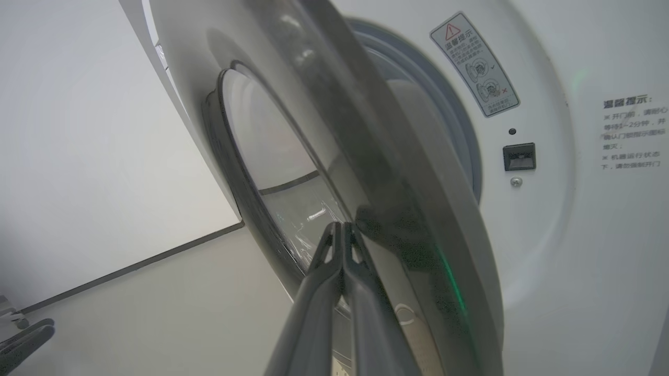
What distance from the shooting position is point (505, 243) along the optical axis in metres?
0.228

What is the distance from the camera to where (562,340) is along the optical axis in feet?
0.724

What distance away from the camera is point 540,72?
15.2cm

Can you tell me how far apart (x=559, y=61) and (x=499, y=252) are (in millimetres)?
164

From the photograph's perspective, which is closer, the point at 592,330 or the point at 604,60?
the point at 604,60

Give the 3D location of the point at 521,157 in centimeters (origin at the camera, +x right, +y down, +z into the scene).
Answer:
(14.0, -2.2, 19.0)

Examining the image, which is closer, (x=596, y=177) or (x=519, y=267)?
(x=596, y=177)

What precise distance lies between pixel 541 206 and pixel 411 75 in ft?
0.475

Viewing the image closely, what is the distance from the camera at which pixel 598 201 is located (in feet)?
0.529

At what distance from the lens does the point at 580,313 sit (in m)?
0.200

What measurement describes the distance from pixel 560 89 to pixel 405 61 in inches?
4.21

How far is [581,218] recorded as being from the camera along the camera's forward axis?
0.562 feet

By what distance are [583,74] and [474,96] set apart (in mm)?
63

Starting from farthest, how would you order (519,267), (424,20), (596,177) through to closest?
(519,267), (424,20), (596,177)

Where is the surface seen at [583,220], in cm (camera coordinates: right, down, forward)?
(17.2, 2.3, 17.1)

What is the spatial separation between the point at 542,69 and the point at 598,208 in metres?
0.099

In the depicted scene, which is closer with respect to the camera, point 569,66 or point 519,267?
point 569,66

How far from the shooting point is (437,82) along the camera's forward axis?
0.201 meters

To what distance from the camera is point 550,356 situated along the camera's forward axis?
236mm

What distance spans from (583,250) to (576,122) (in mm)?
96

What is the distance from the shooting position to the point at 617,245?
16.5 cm

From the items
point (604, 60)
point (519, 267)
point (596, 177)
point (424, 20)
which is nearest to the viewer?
point (604, 60)

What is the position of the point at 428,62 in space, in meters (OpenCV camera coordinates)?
(0.073, -0.097, 0.198)
